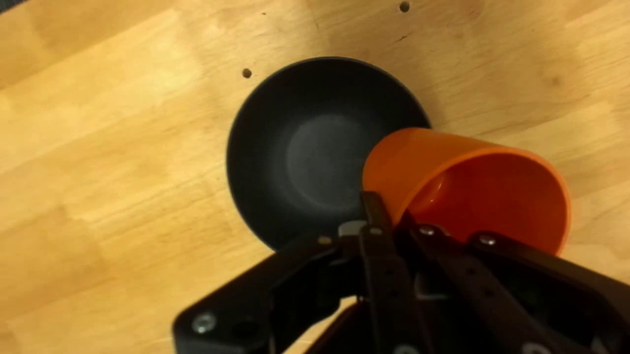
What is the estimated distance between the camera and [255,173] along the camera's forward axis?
33.3 cm

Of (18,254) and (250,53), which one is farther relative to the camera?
(18,254)

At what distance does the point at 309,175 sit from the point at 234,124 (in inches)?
3.64

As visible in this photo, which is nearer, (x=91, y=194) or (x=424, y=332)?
(x=424, y=332)

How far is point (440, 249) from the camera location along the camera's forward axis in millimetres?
117

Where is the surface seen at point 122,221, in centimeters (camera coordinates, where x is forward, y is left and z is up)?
(38.9, 20.9, -4.7)

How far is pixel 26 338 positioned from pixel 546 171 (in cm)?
54.6

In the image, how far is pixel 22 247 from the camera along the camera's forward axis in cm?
40.7

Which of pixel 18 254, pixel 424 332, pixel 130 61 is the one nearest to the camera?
pixel 424 332

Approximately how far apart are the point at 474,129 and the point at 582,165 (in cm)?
10.2

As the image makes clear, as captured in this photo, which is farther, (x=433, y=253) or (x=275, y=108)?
(x=275, y=108)

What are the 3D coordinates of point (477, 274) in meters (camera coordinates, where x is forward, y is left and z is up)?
(0.096, -0.043, -0.026)

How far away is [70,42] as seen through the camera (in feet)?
1.215

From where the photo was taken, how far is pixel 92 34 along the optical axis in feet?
1.204

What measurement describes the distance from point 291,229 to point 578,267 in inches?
9.91

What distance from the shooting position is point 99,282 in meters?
0.402

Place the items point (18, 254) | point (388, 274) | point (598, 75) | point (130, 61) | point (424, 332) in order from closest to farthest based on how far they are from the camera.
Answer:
1. point (424, 332)
2. point (388, 274)
3. point (598, 75)
4. point (130, 61)
5. point (18, 254)

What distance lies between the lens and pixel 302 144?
35.2 cm

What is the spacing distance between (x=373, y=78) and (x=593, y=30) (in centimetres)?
20.4

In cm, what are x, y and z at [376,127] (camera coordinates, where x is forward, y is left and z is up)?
(33.8, -5.7, 4.8)

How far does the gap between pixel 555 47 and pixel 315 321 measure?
33.7 centimetres

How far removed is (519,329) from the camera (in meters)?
0.074

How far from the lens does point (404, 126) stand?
0.306 meters
